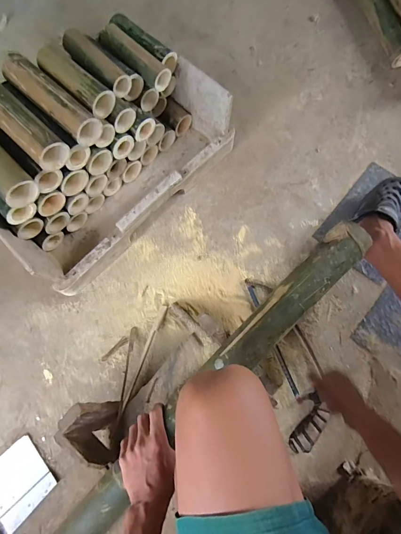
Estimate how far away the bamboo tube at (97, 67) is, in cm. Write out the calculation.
Edges: (65, 31), (128, 94)
Actual span ≈ 19.4 cm
Span in the image = sqrt((128 - 65)^2 + (94 - 31)^2) = 89 px
Focal length ≈ 320 px
Distance from the camera = focal length * actual span / span in the image = 320 * 19.4 / 89 = 69.8 cm
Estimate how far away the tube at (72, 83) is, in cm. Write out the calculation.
Edges: (41, 48), (111, 111)
Actual span ≈ 19.7 cm
Span in the image = sqrt((111 - 41)^2 + (111 - 48)^2) = 94 px
Distance from the camera = focal length * actual span / span in the image = 320 * 19.7 / 94 = 67.1 cm
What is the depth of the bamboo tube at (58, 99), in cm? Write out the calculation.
Edges: (5, 60), (98, 139)
Actual span ≈ 25.0 cm
Span in the image = sqrt((98 - 5)^2 + (139 - 60)^2) = 122 px
Distance from the camera = focal length * actual span / span in the image = 320 * 25.0 / 122 = 65.6 cm
